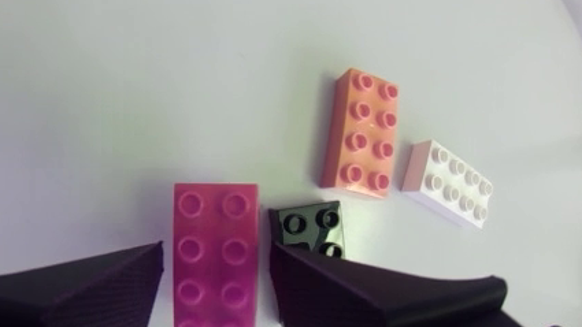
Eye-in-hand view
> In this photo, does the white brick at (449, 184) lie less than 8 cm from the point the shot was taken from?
nope
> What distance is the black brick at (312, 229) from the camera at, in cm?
Looks like 14.2 cm.
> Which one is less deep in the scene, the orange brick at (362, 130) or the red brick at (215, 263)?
The red brick sits closer.
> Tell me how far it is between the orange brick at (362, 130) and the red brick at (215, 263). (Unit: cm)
My estimate is 9.4 cm.
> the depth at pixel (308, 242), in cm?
Roughly 14.0 cm.
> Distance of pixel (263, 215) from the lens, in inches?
Estimated at 6.1 in.
